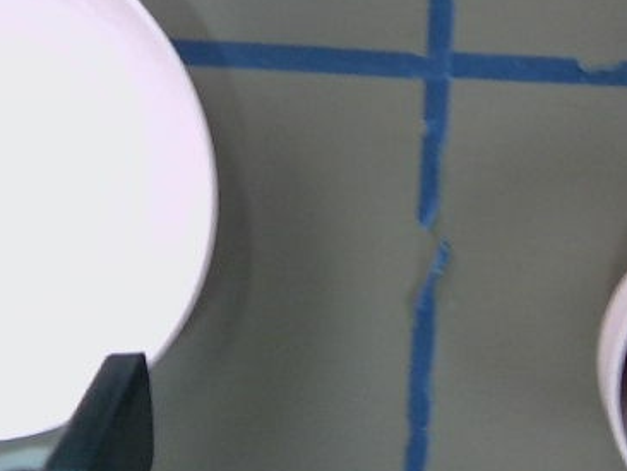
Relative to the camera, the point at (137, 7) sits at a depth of 27.1 cm.
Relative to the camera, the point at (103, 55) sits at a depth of 29.4 cm.
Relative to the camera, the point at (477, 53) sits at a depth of 30.4 cm.
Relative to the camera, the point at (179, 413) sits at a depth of 34.2 cm.
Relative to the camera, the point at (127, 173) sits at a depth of 30.8 cm.
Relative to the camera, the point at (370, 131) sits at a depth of 31.1 cm.
